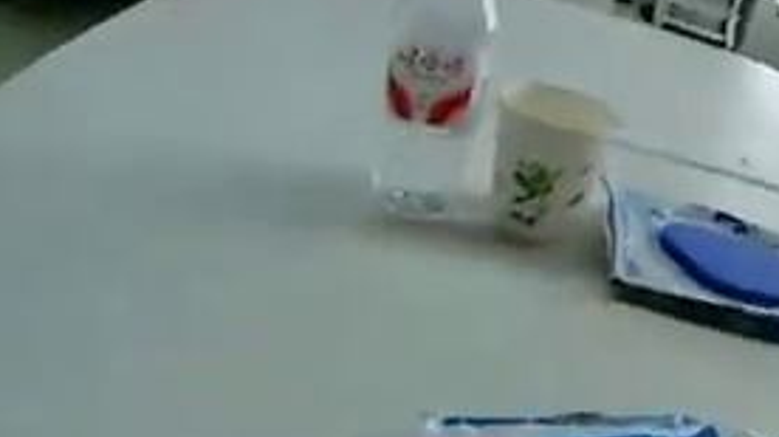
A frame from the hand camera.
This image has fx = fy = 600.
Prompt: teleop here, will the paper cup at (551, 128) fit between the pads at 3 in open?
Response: Yes.

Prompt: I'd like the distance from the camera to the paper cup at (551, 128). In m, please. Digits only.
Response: 0.305

